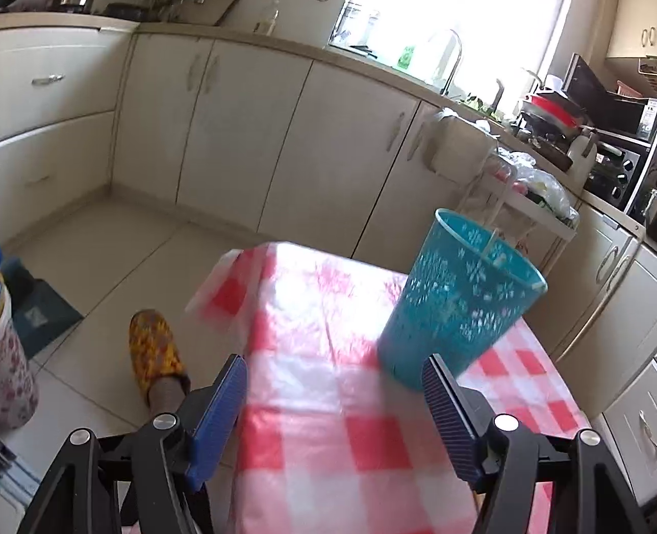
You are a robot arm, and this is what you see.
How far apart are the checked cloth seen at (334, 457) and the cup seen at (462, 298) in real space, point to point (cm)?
Looks like 16.4 cm.
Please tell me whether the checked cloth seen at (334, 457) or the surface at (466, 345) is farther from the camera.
The farther one is the surface at (466, 345).
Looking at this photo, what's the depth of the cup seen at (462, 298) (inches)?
About 9.6 in.
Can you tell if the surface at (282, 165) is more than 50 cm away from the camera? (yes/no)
yes
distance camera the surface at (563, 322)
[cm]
88.8 cm, roughly.
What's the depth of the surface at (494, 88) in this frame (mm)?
I'd estimate 1212 mm.
